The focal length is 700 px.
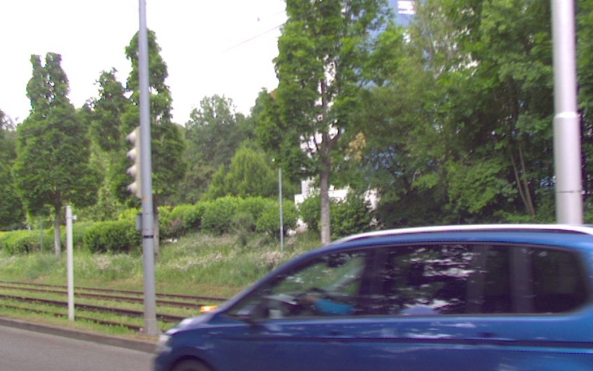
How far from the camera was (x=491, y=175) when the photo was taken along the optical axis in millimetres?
21946

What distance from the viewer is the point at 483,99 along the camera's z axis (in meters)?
21.4

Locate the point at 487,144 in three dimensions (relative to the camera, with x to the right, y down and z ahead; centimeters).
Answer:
(614, -127, 2287)

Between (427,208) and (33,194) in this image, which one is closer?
(427,208)

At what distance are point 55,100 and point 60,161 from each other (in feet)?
10.9

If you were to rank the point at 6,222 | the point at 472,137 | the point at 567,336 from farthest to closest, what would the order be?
the point at 6,222, the point at 472,137, the point at 567,336

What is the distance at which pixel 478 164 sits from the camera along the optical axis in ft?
73.9

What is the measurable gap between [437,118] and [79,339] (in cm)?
1513

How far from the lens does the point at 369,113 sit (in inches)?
960

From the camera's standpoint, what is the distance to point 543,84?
62.2 ft

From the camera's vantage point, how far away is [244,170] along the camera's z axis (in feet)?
219

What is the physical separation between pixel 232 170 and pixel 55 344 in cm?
5714

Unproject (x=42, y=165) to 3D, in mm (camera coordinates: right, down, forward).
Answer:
(-12642, -927, 34366)

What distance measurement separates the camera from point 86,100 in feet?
90.5

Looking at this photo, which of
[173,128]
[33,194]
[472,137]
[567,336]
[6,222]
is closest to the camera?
[567,336]

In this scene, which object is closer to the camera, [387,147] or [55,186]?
[387,147]

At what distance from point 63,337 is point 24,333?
1533 millimetres

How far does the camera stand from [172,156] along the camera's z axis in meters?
27.7

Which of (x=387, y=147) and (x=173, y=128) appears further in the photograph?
(x=173, y=128)

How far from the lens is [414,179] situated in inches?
1037

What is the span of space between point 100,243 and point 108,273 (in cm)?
1099

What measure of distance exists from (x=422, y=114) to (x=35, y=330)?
50.8 ft

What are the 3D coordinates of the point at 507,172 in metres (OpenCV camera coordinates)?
(6.70, -0.37, 22.60)
